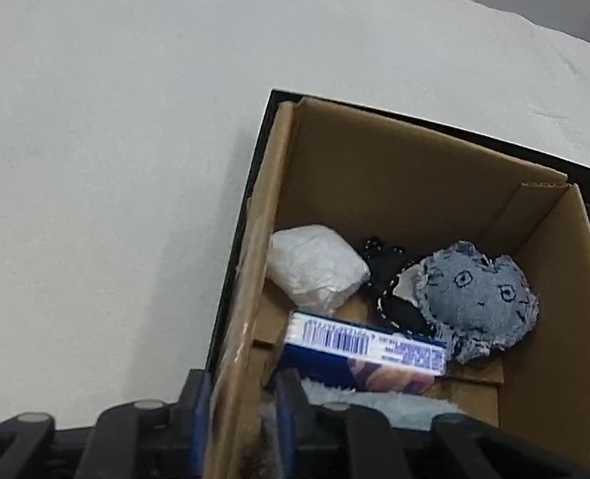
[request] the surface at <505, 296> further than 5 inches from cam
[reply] yes
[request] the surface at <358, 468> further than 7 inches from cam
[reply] no
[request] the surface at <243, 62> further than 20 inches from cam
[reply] no
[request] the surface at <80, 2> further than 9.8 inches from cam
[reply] yes
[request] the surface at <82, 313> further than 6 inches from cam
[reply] yes
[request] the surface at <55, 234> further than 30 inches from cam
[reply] no
